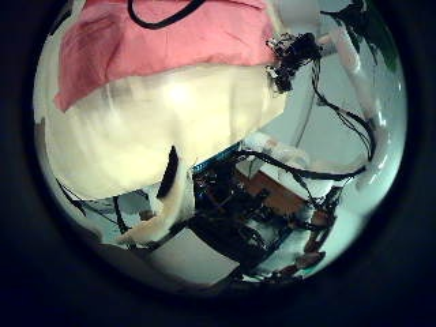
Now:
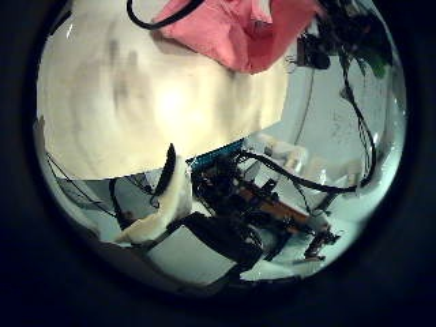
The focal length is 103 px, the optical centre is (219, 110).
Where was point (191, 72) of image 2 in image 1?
[149, 97]
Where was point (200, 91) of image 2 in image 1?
[168, 114]
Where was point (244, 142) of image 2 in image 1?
[243, 143]
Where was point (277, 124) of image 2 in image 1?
[282, 112]
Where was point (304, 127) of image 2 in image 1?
[311, 114]
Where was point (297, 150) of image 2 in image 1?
[298, 155]
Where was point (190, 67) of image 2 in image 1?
[146, 92]
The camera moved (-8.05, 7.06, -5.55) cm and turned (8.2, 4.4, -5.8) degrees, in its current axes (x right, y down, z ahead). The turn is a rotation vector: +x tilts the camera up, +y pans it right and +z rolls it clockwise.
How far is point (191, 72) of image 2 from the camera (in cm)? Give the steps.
In image 1: (149, 97)
Lens distortion: too large to triangulate
Depth ≈ 22.0 cm
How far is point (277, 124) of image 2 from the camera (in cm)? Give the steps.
In image 1: (282, 112)
Lens distortion: too large to triangulate
Depth ≈ 117.3 cm
